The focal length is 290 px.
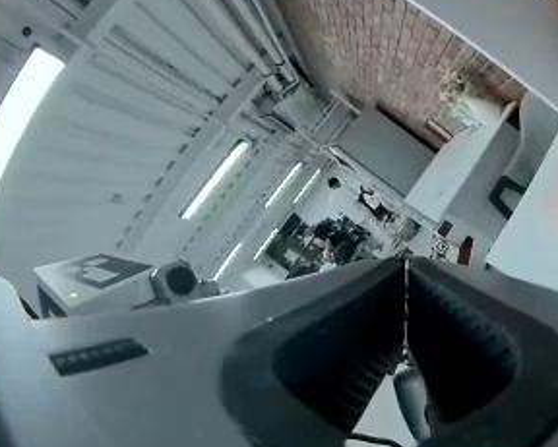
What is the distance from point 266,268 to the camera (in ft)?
15.640

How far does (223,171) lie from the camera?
3.862 metres

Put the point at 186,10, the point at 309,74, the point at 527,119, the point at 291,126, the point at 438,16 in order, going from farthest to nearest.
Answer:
1. the point at 291,126
2. the point at 309,74
3. the point at 186,10
4. the point at 527,119
5. the point at 438,16

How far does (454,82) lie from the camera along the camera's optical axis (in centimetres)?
95.6

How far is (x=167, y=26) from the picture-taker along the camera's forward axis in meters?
2.047

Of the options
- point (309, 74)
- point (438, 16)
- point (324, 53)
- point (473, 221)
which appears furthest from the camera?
point (309, 74)

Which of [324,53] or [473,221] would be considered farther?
[324,53]

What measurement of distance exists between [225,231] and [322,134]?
7.736 ft

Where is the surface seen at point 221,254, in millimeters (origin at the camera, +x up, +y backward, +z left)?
(-481, -5019, 877)

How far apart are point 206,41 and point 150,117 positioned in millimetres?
861

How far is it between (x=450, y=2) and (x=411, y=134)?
85.32 inches

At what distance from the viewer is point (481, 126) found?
3.474 feet

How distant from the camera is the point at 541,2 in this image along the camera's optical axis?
0.347 metres

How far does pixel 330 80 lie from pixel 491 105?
2.323 metres

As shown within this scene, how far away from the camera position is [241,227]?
15.908 feet

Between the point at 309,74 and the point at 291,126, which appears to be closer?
the point at 309,74

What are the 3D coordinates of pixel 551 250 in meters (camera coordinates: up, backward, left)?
(-0.070, -0.307, -0.361)

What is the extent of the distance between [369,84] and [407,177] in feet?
2.912

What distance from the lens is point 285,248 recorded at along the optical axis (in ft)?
14.780

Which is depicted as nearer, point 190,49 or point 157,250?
point 190,49

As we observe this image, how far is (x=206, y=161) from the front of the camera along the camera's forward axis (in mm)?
3840

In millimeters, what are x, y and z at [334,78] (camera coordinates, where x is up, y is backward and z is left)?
(1459, -2768, -486)

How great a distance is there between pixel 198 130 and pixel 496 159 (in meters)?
3.272
